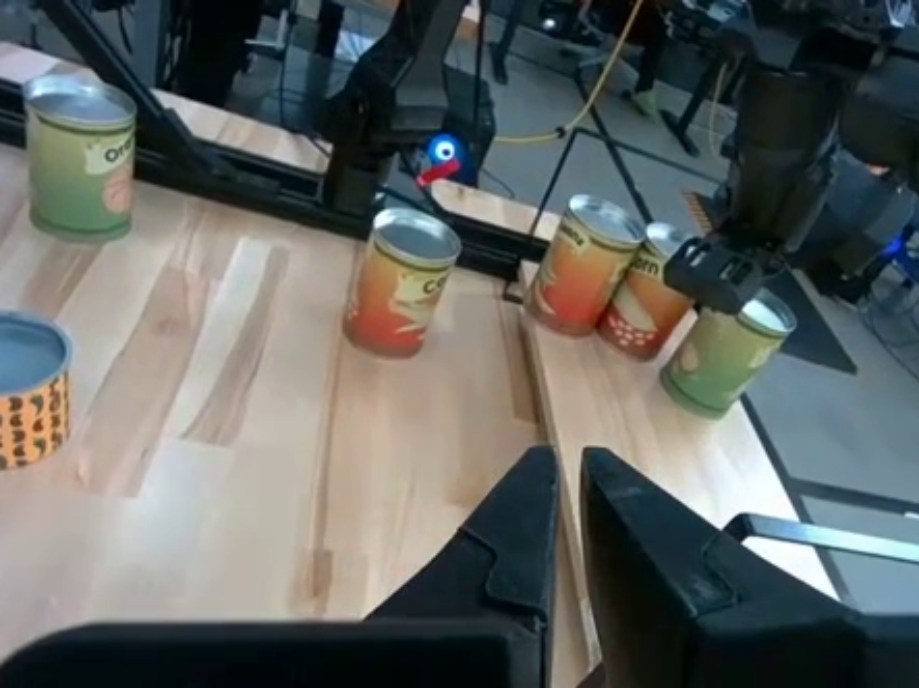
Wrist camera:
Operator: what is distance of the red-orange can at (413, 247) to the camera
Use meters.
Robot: 0.491
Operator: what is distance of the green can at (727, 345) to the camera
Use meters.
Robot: 0.537
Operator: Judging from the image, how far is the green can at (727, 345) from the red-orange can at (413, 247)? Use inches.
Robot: 10.0
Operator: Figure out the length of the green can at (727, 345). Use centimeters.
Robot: 11.4
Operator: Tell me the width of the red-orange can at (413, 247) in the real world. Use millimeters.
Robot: 62
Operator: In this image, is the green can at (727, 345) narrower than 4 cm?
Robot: nope
